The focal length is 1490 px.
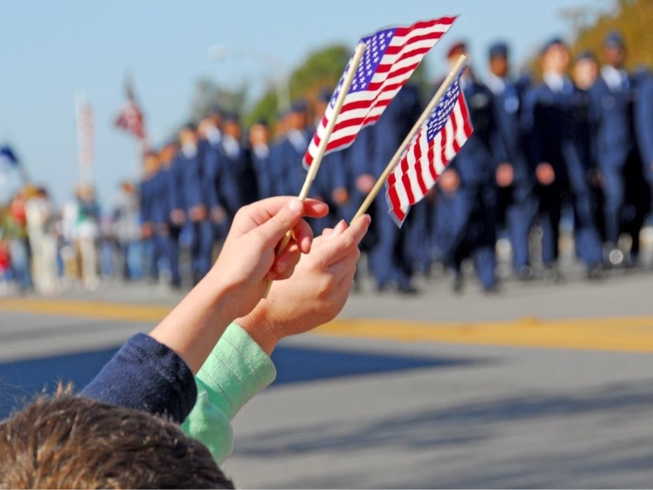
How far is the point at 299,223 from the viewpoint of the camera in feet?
7.39

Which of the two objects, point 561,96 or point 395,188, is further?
point 561,96

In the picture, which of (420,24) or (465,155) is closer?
(420,24)

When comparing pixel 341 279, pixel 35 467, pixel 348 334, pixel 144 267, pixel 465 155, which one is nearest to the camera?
pixel 35 467

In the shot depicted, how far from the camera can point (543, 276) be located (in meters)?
15.7

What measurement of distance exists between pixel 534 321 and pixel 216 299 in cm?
878

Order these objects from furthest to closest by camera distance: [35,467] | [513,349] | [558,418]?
[513,349] > [558,418] > [35,467]

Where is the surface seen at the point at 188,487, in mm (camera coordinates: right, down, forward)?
(-126, 221, 1360)

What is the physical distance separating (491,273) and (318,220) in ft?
13.8

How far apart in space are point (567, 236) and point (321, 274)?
31.0 m

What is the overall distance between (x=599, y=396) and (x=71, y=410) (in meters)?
6.20

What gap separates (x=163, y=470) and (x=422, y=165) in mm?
1354

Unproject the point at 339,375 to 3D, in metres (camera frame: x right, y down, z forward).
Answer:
(0.08, 0.79, 9.07)

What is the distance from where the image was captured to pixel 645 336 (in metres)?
9.60

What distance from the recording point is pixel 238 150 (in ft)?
65.7

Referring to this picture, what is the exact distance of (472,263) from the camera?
72.6ft

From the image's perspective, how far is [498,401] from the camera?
7477 mm

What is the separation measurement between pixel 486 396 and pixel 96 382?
5679 millimetres

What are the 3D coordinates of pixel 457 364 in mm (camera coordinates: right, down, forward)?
(803, 734, 9156)

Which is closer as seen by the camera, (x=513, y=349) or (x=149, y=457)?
(x=149, y=457)

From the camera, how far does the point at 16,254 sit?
1076 inches

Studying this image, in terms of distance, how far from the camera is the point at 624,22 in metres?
44.1

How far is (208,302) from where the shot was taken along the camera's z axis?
212cm
